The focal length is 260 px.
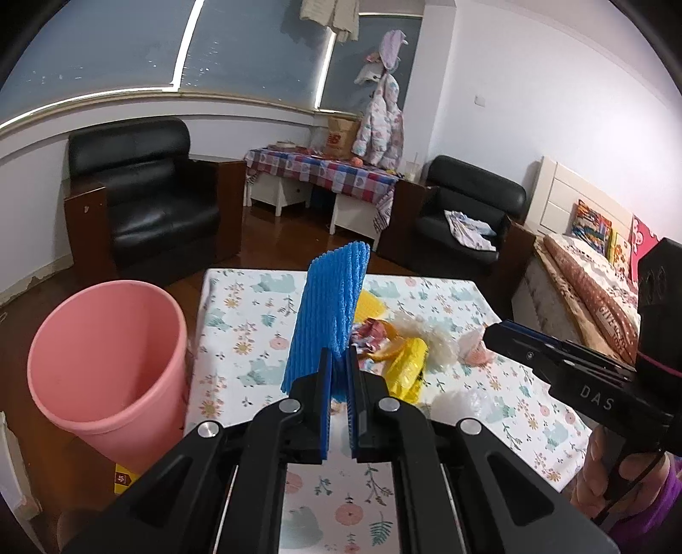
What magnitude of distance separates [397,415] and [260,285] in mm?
344

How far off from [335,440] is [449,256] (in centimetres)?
144.0

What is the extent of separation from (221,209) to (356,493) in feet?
4.17

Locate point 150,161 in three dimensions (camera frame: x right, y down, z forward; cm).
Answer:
(-107.1, -72.4, 107.1)

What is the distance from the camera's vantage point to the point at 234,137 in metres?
1.71

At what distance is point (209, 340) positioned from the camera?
0.898 feet

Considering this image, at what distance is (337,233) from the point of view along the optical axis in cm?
199.1

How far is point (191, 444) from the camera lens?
0.188 ft

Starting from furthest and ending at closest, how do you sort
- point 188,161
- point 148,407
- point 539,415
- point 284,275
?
point 188,161, point 284,275, point 539,415, point 148,407

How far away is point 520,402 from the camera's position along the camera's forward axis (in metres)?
0.28

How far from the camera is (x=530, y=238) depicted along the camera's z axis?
1.18 meters

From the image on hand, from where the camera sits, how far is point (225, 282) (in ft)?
1.21

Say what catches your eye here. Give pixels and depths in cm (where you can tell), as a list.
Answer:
- table (239, 337): 29.9 cm
- pink bin (109, 358)
- blue foam net sleeve (330, 315)

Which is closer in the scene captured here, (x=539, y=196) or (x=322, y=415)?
(x=322, y=415)

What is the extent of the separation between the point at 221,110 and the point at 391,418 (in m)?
2.11

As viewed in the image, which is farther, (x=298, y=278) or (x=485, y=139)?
(x=485, y=139)

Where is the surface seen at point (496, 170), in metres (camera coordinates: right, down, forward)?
(1.257, -0.953, 1.680)

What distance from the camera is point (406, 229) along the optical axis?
1566 millimetres
